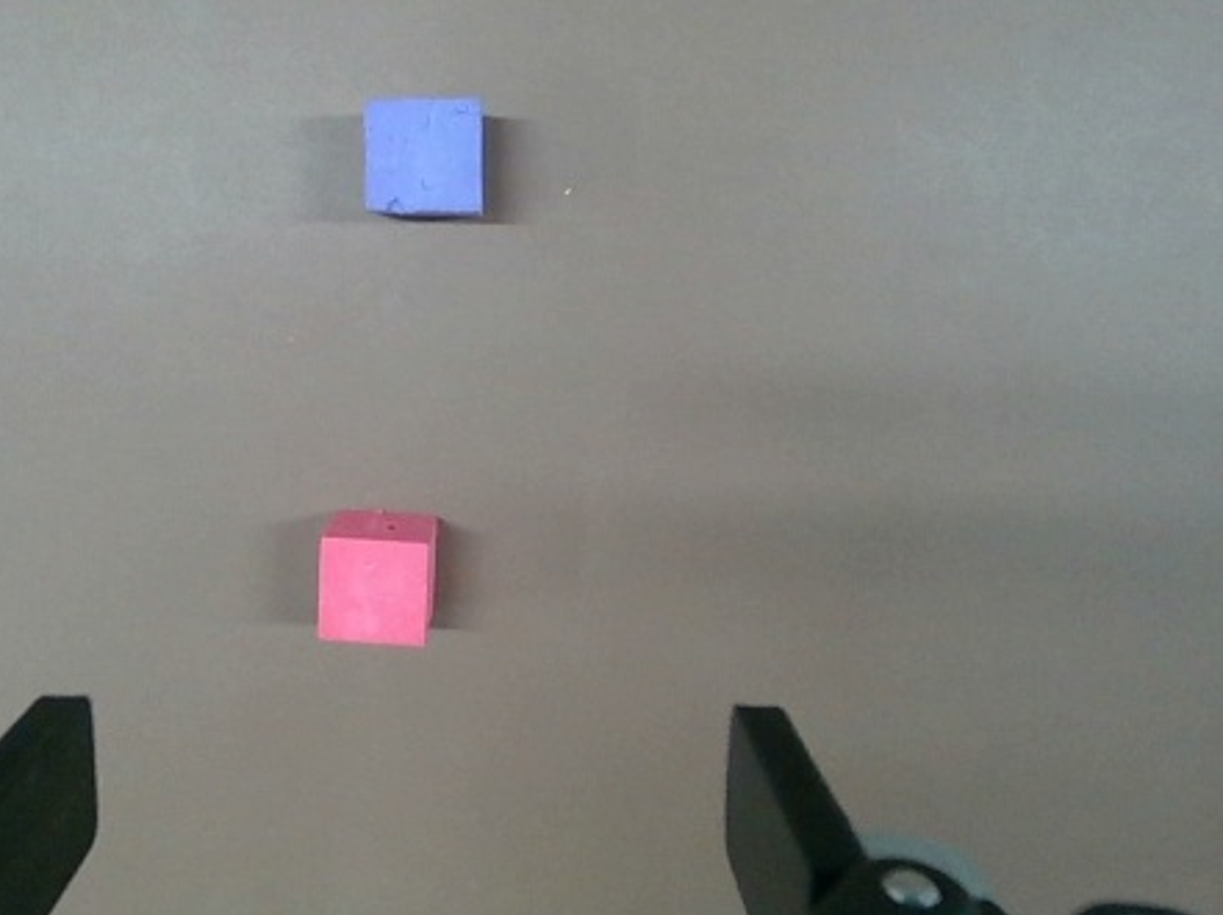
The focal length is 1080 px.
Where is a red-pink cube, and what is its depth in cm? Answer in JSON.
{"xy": [375, 555], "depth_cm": 59.0}
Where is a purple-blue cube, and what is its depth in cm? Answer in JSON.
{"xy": [425, 142], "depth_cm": 56.9}
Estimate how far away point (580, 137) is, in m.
0.622
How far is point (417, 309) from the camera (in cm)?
63.4
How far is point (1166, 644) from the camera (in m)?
0.640
